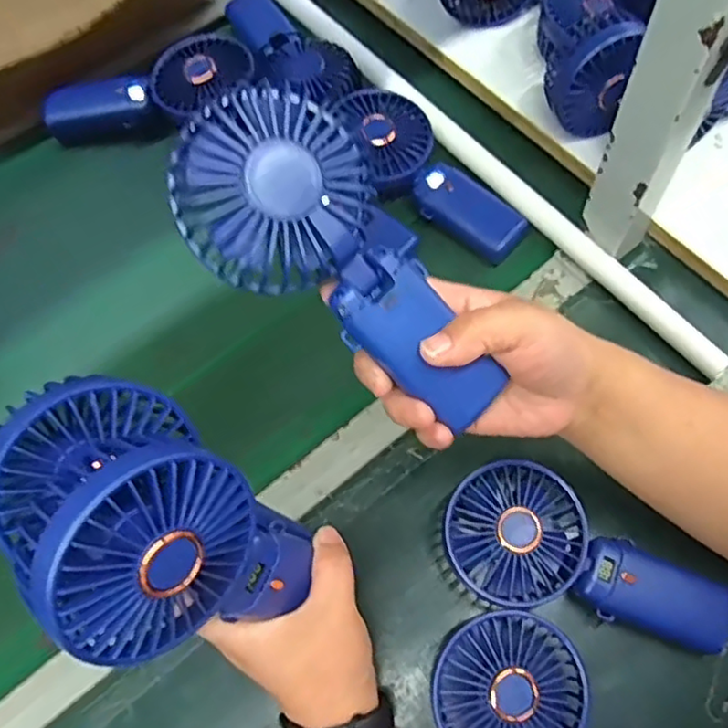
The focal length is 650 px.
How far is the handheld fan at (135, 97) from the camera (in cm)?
56.3
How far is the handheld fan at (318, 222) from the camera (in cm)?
30.1
